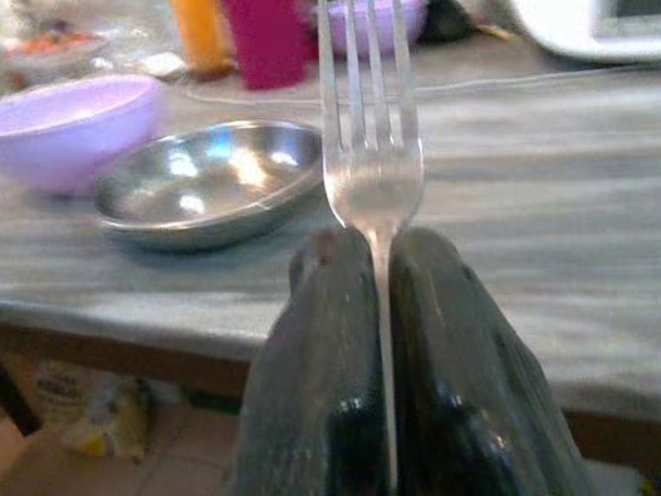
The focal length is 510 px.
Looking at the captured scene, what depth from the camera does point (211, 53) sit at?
2.095 feet

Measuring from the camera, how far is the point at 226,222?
26.0cm

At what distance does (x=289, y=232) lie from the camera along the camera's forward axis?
0.292 meters

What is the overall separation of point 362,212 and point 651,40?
460mm

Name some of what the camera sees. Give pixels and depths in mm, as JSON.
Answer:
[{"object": "steel bowl", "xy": [207, 180], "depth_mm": 350}, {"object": "silver fork", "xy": [373, 182], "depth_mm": 119}]

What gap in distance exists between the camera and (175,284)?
266mm

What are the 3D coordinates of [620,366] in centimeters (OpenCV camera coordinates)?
(10.7, 4.4, 18.8)

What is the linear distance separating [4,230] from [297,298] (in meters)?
0.347

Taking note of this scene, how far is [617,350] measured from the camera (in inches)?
7.64

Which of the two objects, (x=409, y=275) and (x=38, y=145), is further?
(x=38, y=145)

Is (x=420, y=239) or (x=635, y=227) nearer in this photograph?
(x=420, y=239)

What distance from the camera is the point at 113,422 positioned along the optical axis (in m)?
0.986

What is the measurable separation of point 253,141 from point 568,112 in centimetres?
25.5

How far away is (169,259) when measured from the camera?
0.285 m

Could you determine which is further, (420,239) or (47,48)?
(47,48)

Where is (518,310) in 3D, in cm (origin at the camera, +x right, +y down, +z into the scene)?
(8.1, 2.7, 21.9)

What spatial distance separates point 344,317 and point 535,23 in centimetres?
51.6

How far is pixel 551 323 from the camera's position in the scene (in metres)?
0.210
